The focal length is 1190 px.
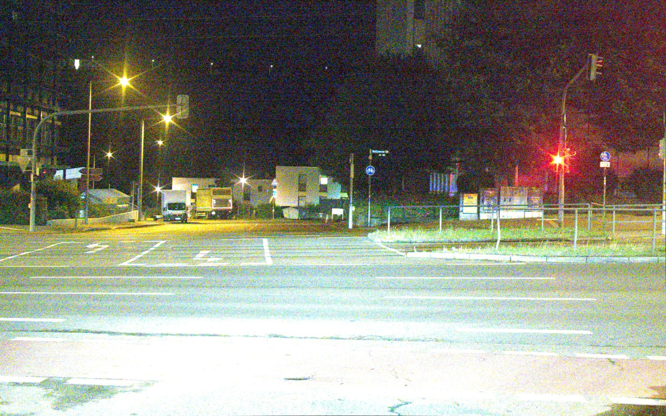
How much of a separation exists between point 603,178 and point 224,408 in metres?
51.5

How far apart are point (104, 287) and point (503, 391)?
10.2 meters

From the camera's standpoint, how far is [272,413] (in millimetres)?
8374

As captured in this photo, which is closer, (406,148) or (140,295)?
(140,295)

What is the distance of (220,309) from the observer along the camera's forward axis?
1523cm

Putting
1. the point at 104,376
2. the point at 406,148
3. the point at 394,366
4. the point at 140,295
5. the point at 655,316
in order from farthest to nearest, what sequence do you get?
the point at 406,148, the point at 140,295, the point at 655,316, the point at 394,366, the point at 104,376

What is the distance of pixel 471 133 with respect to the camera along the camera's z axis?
54.0m

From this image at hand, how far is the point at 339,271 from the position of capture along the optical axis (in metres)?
21.6

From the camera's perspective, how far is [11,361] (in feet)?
34.4

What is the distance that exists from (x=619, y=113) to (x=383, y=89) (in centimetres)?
1153

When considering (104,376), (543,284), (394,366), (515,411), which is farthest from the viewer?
(543,284)

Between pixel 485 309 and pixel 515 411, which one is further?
pixel 485 309

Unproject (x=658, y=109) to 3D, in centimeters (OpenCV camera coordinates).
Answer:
(1529, -439, 5540)

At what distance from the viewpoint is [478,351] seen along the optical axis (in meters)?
11.9

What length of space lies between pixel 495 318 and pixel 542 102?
1500 inches

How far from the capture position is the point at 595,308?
16.0 meters

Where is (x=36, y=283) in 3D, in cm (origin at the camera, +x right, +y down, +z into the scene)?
(-478, 128, 1933)

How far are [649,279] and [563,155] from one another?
31.1 m

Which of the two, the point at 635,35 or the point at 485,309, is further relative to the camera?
the point at 635,35

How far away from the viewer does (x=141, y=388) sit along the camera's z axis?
30.8 feet

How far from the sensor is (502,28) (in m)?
54.0

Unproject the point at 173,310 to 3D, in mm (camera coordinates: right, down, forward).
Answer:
(-1989, 1338, 15028)

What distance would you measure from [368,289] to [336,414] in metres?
10.0
